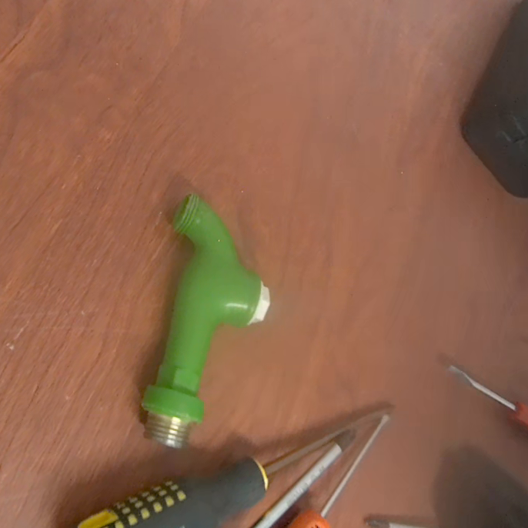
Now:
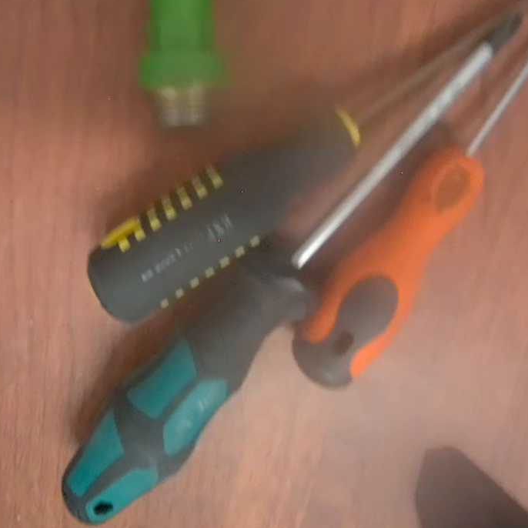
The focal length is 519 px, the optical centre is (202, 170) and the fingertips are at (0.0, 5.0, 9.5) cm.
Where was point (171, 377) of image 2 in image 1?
out of view
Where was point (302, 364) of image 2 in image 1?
out of view
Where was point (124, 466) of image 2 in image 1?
out of view
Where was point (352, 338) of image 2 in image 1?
out of view
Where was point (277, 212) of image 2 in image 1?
out of view
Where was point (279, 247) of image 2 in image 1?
out of view
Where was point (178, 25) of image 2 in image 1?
[185, 377]
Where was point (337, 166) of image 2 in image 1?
[250, 505]
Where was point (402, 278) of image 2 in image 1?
out of view
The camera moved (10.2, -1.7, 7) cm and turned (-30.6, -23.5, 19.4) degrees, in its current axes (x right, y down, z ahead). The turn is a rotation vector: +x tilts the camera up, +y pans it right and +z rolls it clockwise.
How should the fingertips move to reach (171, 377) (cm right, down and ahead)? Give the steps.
Same point in image 1: out of view, so can't triangulate
Depth by eye ~ 16.5 cm
Right of the camera ~ -1.0 cm
Down from the camera ~ 6.2 cm
From the fingertips = (right, down, depth) - fingertips = (-1.0, 6.2, 16.5) - (0.0, 5.0, 9.5) = (-1.0, 1.2, 7.0) cm
Would the fingertips close on that exact spot? no
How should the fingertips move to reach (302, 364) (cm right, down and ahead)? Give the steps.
Same point in image 1: out of view, so can't triangulate
Depth by eye ~ 17.2 cm
Right of the camera ~ 3.3 cm
Down from the camera ~ 6.0 cm
From the fingertips = (right, down, depth) - fingertips = (3.3, 6.0, 17.2) - (0.0, 5.0, 9.5) = (3.3, 1.0, 7.7) cm
Would the fingertips close on that exact spot? no
